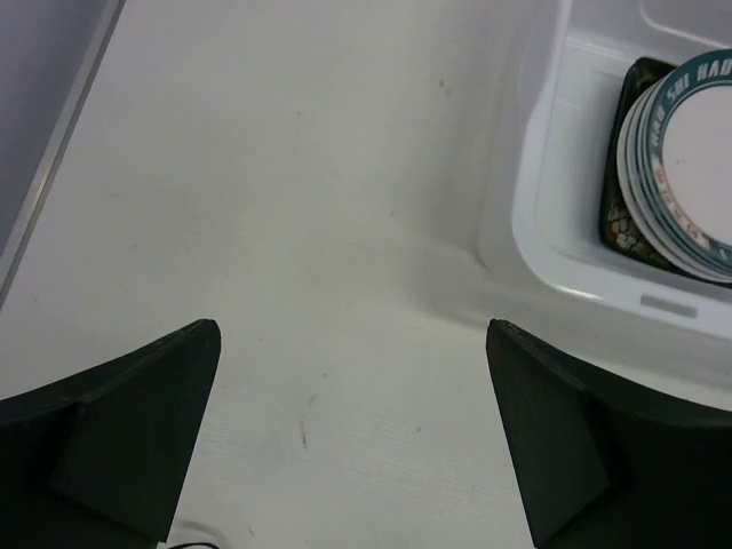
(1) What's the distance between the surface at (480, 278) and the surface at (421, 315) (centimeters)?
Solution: 6.4 cm.
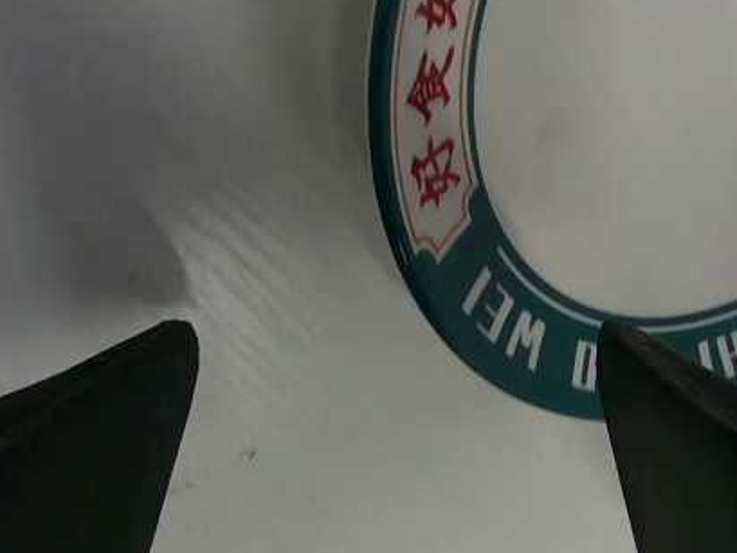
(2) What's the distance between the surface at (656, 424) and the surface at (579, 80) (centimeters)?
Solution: 7.7 cm.
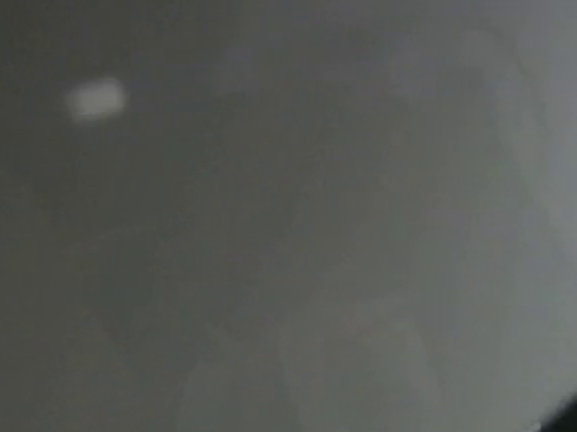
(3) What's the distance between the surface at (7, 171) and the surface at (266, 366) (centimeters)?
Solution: 9.4 cm.
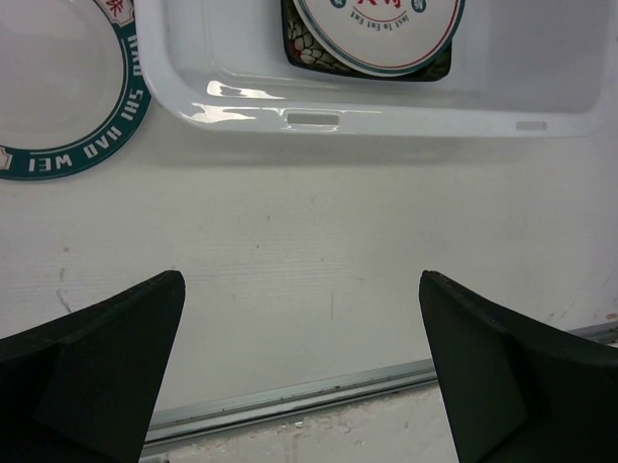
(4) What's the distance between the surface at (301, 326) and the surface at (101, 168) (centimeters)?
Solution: 25.4 cm.
